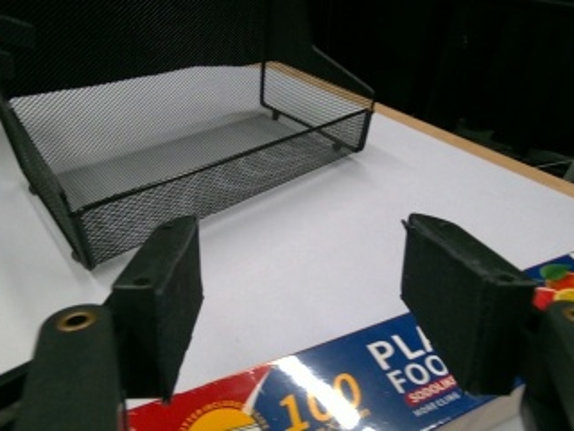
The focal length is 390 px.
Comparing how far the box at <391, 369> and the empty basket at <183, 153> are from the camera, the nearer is the box.
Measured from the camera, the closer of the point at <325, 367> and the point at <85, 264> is the point at <325, 367>.
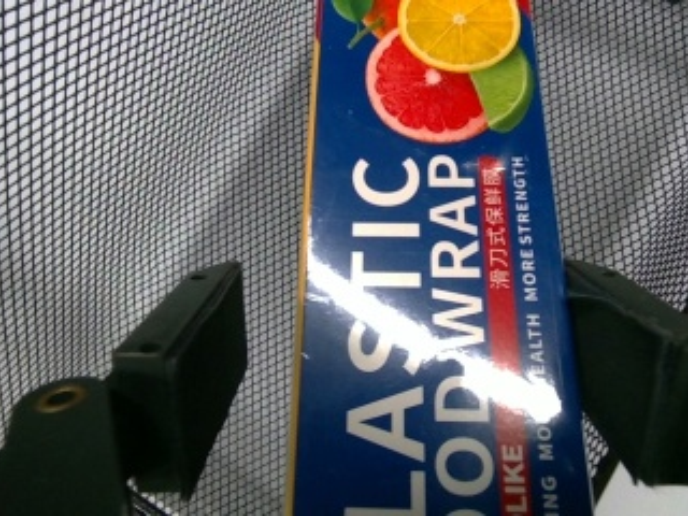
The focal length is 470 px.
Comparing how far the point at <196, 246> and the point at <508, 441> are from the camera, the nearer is the point at <508, 441>.
